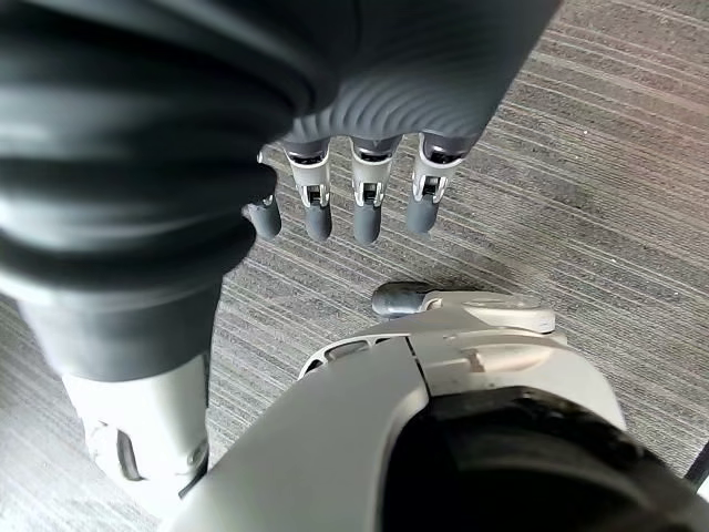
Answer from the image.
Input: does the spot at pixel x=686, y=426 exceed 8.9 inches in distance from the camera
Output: yes
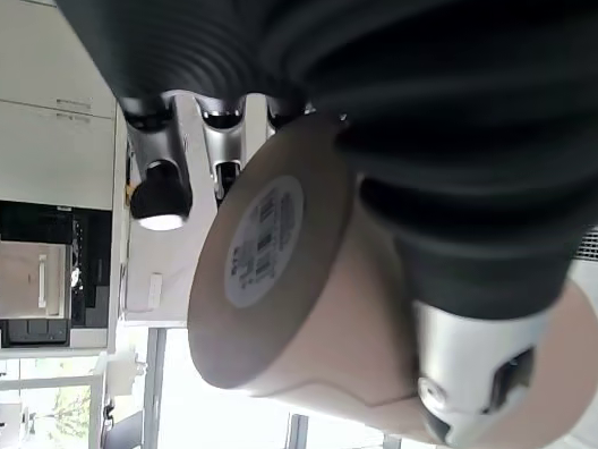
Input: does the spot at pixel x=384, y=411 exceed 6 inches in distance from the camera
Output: no
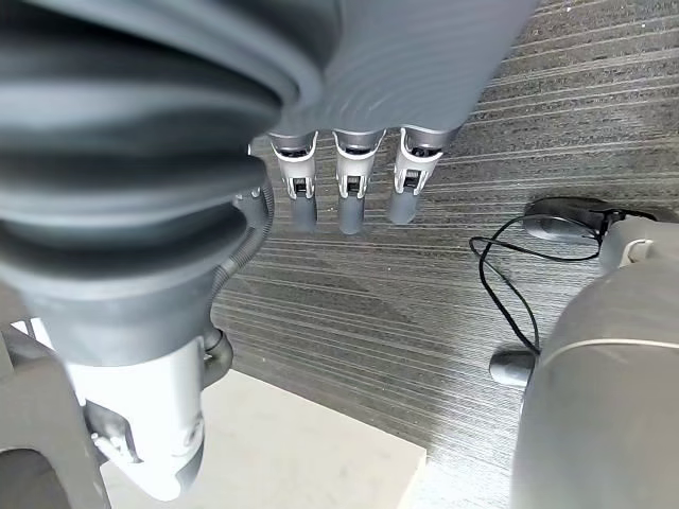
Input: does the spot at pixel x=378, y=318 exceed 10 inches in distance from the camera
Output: yes
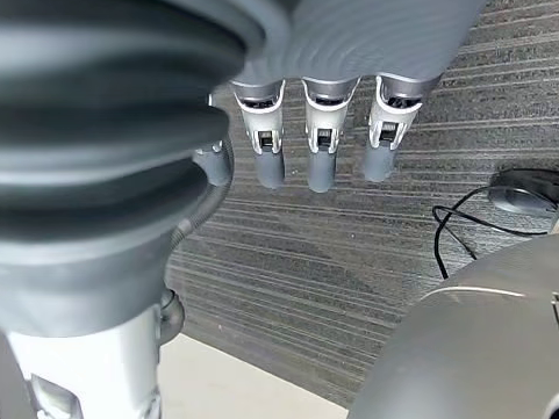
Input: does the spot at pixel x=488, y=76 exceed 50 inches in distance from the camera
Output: no
